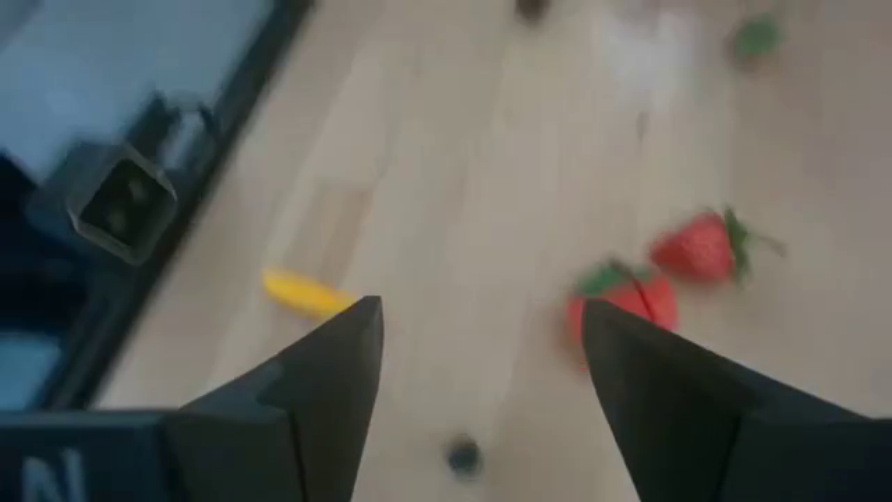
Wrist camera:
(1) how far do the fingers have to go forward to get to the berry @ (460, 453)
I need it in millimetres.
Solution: 63
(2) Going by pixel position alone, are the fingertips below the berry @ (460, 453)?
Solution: no
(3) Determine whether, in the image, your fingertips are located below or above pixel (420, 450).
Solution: above
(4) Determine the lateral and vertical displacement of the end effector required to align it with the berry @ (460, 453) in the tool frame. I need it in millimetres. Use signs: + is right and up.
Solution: (-4, -103)
